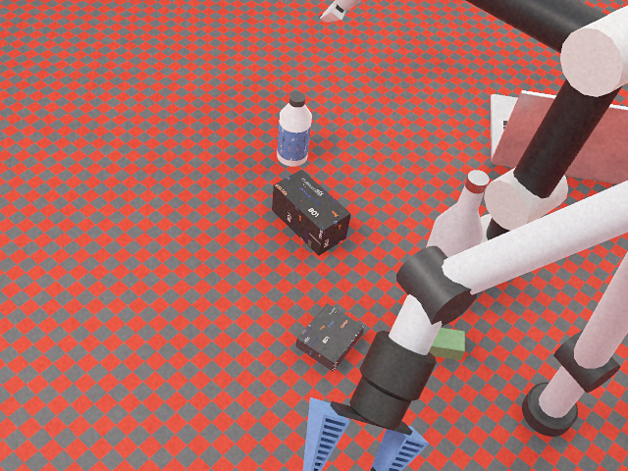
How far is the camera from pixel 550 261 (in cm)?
71.4

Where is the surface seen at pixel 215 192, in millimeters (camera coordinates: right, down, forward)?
(-186, -81, 1361)

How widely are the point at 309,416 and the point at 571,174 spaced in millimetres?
926

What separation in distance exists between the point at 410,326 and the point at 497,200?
52.0cm

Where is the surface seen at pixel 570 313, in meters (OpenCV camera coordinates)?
(0.444, 0.135, 1.257)

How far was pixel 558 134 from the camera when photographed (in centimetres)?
106.1

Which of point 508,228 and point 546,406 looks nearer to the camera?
point 546,406

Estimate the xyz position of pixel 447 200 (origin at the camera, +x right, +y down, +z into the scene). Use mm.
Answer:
(259, -67, 1400)

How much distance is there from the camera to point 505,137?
55.33 inches

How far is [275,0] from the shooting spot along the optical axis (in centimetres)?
177.7

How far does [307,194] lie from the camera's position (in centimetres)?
128.2

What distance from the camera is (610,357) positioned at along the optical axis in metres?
0.979

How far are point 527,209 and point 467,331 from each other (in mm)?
225

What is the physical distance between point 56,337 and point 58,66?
68.6 centimetres

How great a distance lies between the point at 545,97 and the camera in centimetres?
130.7

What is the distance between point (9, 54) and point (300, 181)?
29.68 inches

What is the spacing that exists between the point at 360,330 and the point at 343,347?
0.145 feet

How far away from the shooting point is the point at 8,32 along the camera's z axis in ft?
5.280

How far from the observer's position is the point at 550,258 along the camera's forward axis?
70.8 cm
